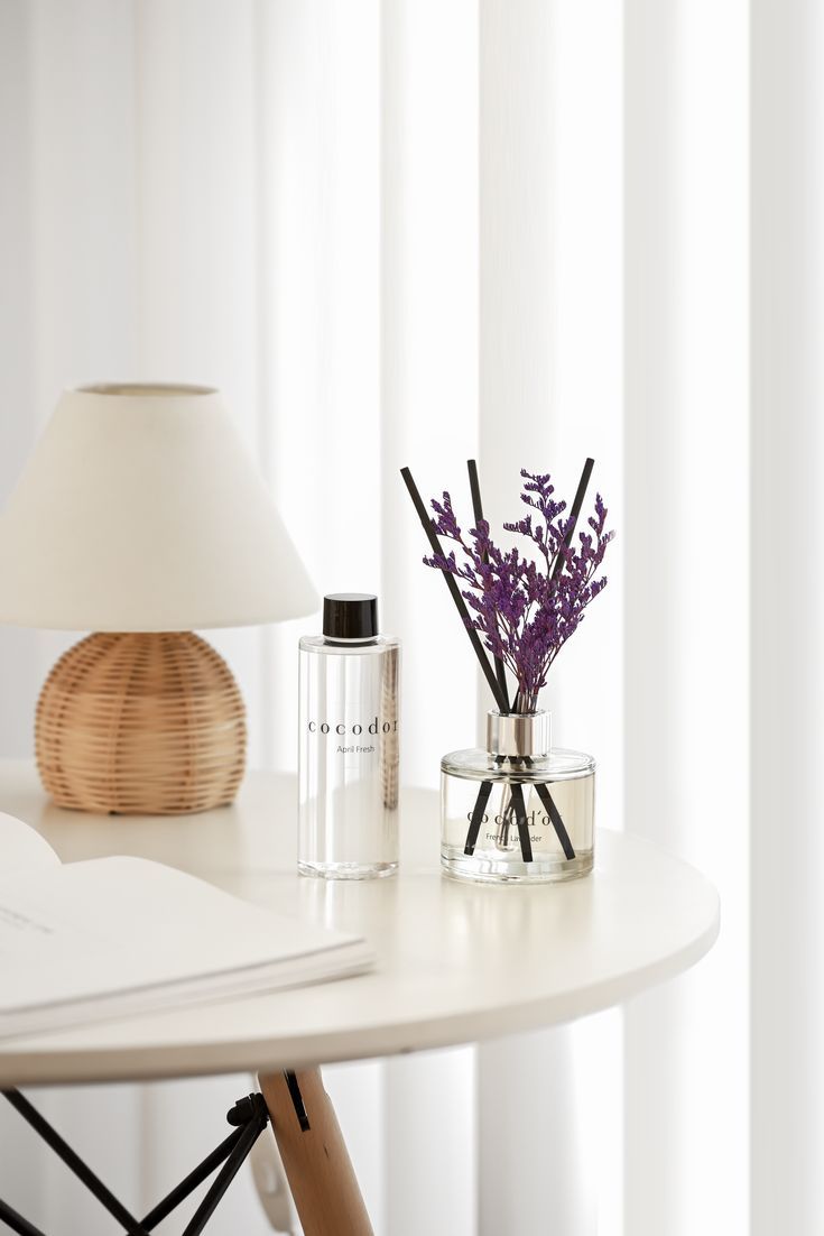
Looking at the picture, what's the actual width of the clear glass diffuser jar?
About 0.08 m
Please tell me the depth of the black reed stick at (477, 519) as seen from the camera.
About 1.20 m
Width of the glass refill bottle at (348, 743) greater than 0.032 m? Return a boolean.
True
Sanity check: how long is the glass refill bottle at (348, 743) really?
About 0.15 m
Can you estimate how far the clear glass diffuser jar at (518, 806) is from the black reed stick at (477, 519)?
About 0.15 m
The reed diffuser bottle at (524, 640) length?
About 0.21 m
Tell me the distance from the viewpoint to the clear glass diffuser jar.
About 1.20 m
